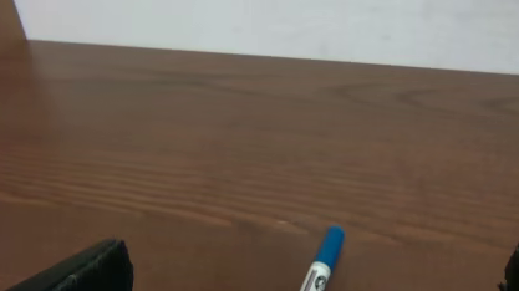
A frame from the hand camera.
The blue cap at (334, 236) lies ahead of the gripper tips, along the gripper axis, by 6 inches.
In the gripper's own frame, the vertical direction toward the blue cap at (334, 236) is down.
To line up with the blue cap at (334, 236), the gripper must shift right.
